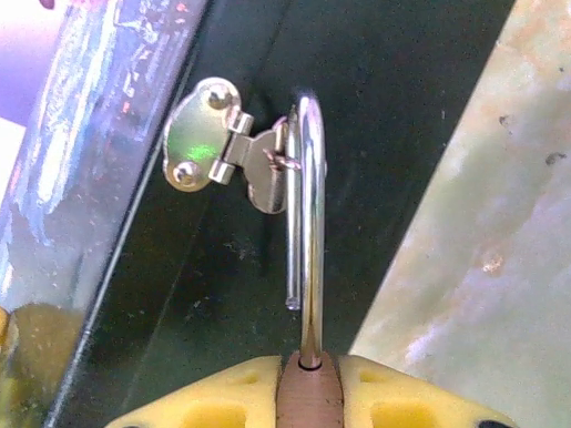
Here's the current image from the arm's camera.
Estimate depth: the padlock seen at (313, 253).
81 mm or so.

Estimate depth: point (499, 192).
115 mm or so.

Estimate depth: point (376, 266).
132 mm or so.

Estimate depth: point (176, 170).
84 mm or so.

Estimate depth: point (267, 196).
87 mm or so.

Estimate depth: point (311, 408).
75 mm or so.

